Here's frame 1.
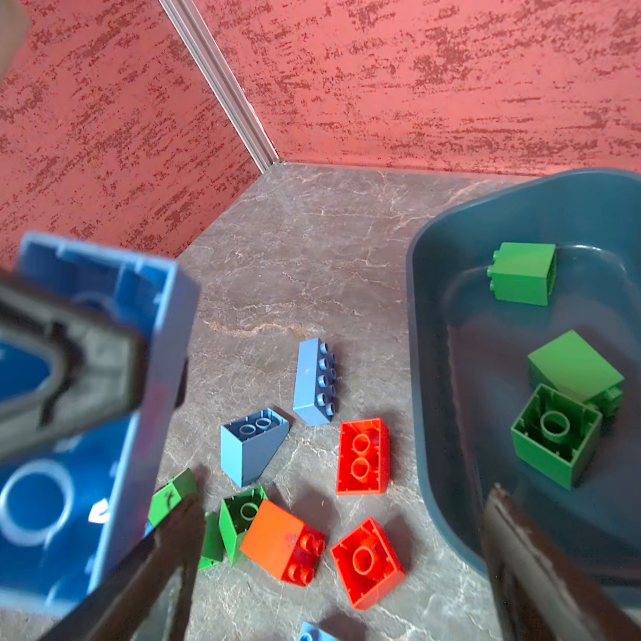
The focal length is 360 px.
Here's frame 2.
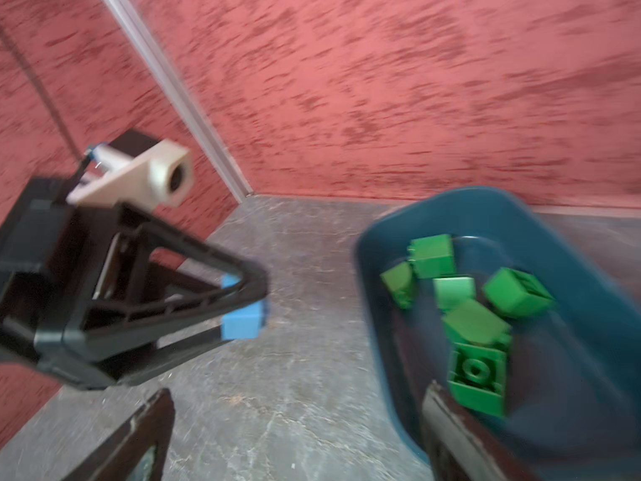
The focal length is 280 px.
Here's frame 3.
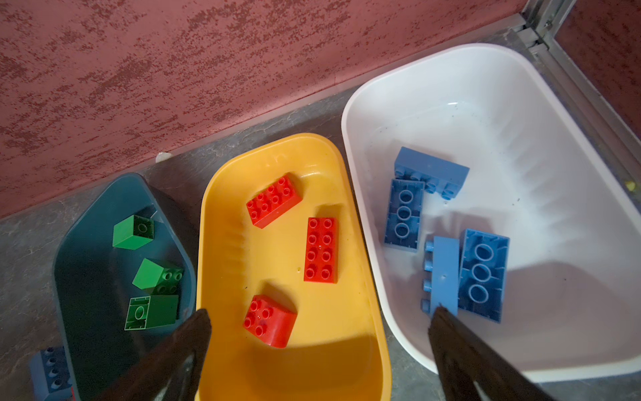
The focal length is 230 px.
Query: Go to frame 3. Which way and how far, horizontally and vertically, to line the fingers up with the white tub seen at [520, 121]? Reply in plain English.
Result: Aligning the claw with the white tub seen at [520, 121] in the gripper frame takes 0.189 m to the right and 0.051 m up.
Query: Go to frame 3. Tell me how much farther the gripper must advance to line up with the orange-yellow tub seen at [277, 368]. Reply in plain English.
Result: For the fingertips to be even with the orange-yellow tub seen at [277, 368], the arm must advance 0.069 m.
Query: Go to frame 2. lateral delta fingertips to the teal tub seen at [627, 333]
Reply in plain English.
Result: The side-to-side move that centers the gripper on the teal tub seen at [627, 333] is 0.212 m to the right.
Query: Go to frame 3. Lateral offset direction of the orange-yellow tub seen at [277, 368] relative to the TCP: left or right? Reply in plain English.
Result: Compared with the jaws, the orange-yellow tub seen at [277, 368] is off to the left.
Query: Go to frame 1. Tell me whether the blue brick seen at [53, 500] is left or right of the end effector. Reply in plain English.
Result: Aligning the TCP with the blue brick seen at [53, 500] requires a shift to the left.
